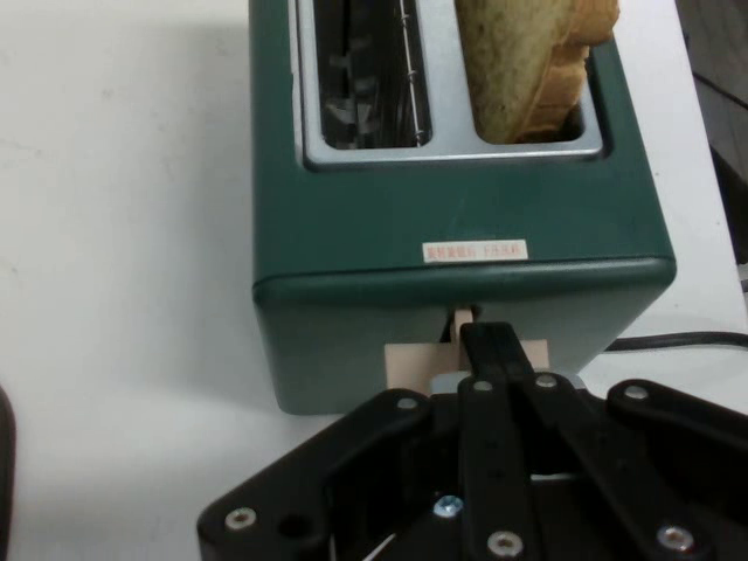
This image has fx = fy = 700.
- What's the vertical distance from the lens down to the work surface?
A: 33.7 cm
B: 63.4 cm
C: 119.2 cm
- A
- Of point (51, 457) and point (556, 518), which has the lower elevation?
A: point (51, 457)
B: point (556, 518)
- A
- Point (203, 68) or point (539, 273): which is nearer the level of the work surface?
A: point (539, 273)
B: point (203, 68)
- B
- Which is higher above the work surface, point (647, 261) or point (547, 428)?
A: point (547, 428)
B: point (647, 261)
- A
